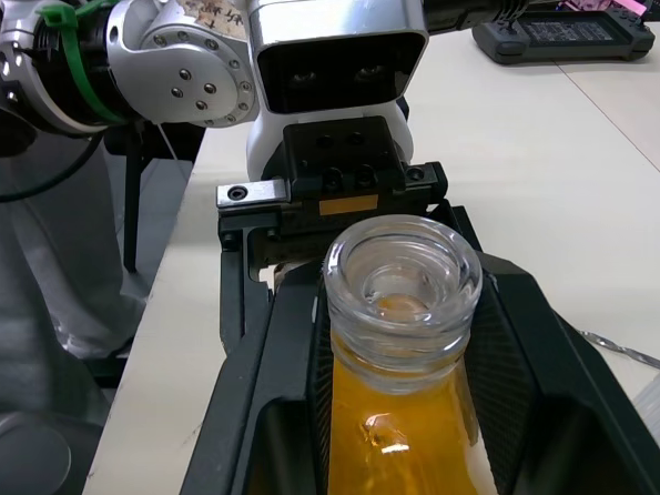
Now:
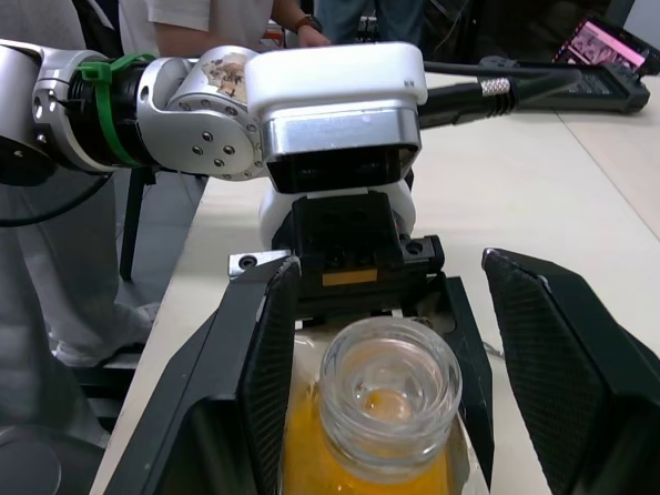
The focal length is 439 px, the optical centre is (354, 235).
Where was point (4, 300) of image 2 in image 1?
[6, 293]
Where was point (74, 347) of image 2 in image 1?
[84, 340]
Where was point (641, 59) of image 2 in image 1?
[643, 8]
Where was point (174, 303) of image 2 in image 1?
[169, 274]
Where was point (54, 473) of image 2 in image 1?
[64, 456]
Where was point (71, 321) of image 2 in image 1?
[77, 313]
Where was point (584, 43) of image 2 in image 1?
out of view
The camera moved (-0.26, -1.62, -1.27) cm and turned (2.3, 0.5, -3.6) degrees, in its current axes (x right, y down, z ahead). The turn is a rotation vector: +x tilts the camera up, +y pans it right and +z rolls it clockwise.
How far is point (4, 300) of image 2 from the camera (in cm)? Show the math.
In image 1: (6, 293)
Lens distortion: small
Corrected for the turn = (6, 293) rotated by (-2.3, -0.5, 3.6) degrees = (-6, 289)
Parallax in y = 289 - 300 = -11 px
Pixels from centre = 289 - 235 = 54 px
Depth = (focal length · move down - pixels from centre · move ahead) / parallax = (439 · (-1.62) - 54 · (-1.27)) / (-11) = (-711.18 - (-68.58)) / (-11) = -642.6 / (-11) = 58.4 cm
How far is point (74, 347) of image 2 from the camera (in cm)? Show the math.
In image 1: (84, 340)
Lens distortion: small
Corrected for the turn = (84, 340) rotated by (-2.3, -0.5, 3.6) degrees = (69, 342)
Parallax in x = 69 - 74 = -5 px, too small to triangulate
Depth ≈ 91.9 cm
